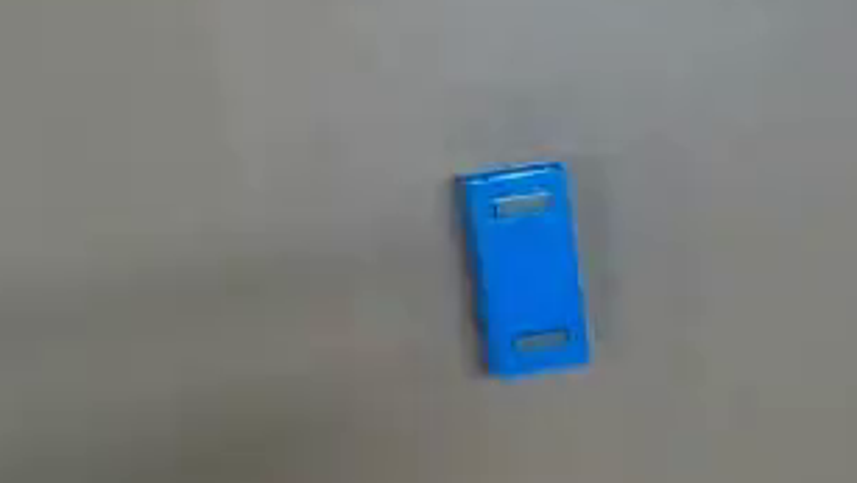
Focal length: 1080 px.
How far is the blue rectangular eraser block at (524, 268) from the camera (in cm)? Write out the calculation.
Real span ≈ 10.8 cm
Edges: (512, 167), (537, 370)
Span in pixels = √((537 - 512)² + (370 - 167)²) = 205 px
Depth = focal length · real span / span in pixels = 1080 · 10.8 / 205 = 56.9 cm
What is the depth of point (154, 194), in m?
0.58
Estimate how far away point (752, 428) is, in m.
0.61
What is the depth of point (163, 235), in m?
0.58
